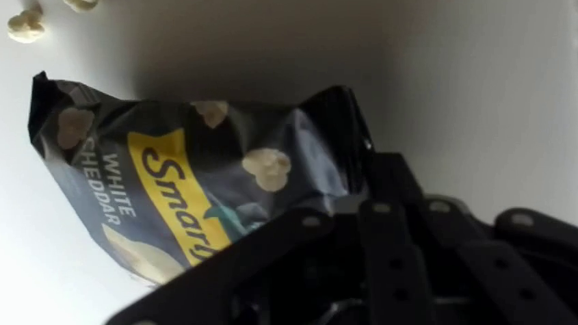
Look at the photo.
Are the camera and the black snack bag seen at [202, 177] separated by more than 8 centimetres? Return a boolean.
=> true
Are the camera and pixel [520, 59] separated by more than 10 centimetres? Return a boolean.
=> true
Are the camera and pixel [531, 149] separated by more than 10 centimetres? Return a boolean.
=> true
